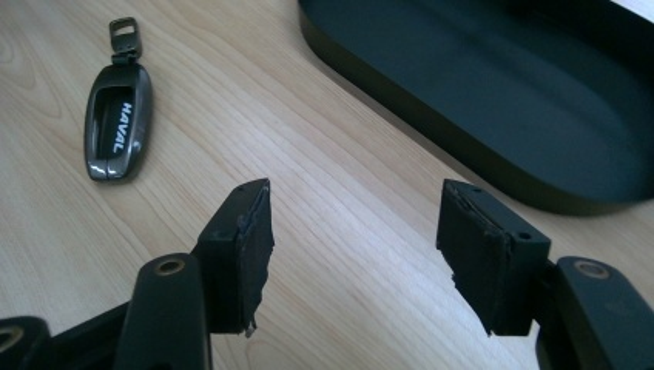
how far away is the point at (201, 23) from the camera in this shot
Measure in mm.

273 millimeters.

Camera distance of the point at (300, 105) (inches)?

9.4 inches.

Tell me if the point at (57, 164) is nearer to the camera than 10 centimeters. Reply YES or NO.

NO.

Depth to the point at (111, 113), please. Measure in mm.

226 millimeters.

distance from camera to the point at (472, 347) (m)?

0.177 meters.

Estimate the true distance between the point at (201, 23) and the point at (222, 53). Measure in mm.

39 millimeters.

